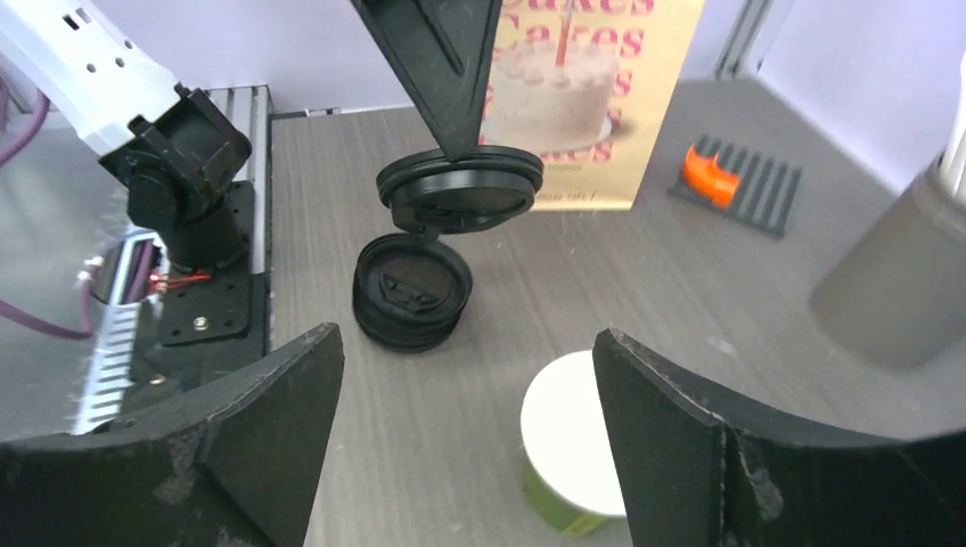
How far do the arm's fingertips sit from the lid at (414, 278) in cm? Reply in plain English. Approximately 25.7 cm.
